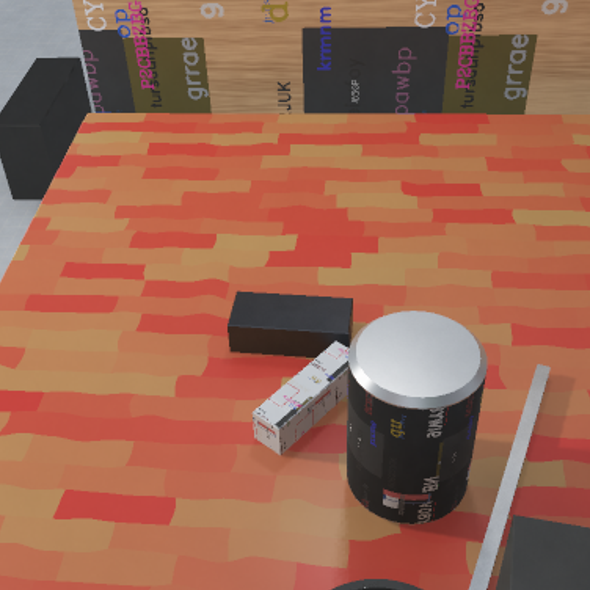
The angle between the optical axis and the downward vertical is 49°.
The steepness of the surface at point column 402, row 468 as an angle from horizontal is 90°.
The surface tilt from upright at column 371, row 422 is 0°.
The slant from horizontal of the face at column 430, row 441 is 90°.
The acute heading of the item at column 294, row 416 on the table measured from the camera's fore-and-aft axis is 42°.
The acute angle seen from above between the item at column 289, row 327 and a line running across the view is 7°.
